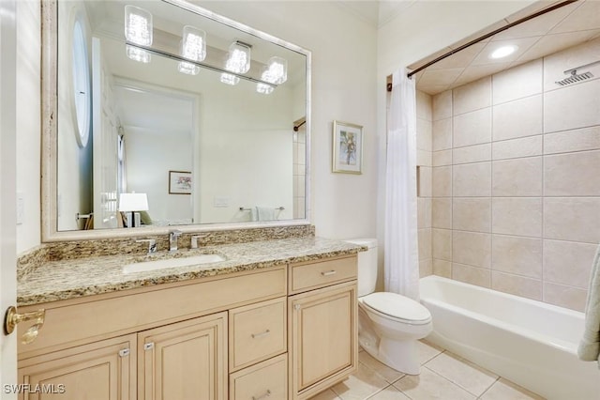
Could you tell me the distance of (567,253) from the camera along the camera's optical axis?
1836 mm

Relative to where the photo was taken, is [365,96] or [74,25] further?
[365,96]

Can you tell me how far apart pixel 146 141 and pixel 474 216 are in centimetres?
267

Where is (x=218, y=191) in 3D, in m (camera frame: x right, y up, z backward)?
(-0.51, 0.06, -1.60)

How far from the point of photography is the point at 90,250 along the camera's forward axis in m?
1.22

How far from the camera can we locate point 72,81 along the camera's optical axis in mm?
1259

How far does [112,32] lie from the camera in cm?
134

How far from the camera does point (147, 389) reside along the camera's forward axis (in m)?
0.92

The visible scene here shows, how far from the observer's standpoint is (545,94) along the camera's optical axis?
193cm

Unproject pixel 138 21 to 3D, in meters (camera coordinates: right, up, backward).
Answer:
(-0.89, 0.98, -1.40)

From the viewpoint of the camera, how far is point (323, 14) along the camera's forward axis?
6.51ft

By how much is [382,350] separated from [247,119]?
1867mm

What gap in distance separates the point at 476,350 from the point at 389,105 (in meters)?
1.95

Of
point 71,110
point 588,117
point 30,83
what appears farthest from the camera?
point 588,117

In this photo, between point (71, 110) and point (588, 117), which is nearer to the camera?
point (71, 110)

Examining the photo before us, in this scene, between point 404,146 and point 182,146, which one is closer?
point 182,146

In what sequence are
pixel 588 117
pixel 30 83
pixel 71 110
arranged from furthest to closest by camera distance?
pixel 588 117, pixel 71 110, pixel 30 83

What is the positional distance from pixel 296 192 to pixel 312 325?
906 millimetres

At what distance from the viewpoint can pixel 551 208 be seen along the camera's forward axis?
1905mm

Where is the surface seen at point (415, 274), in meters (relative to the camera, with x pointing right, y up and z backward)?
(0.90, -0.58, -1.98)

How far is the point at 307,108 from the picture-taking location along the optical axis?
6.23ft

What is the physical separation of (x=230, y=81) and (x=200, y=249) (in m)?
1.09

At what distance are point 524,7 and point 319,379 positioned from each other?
234 cm
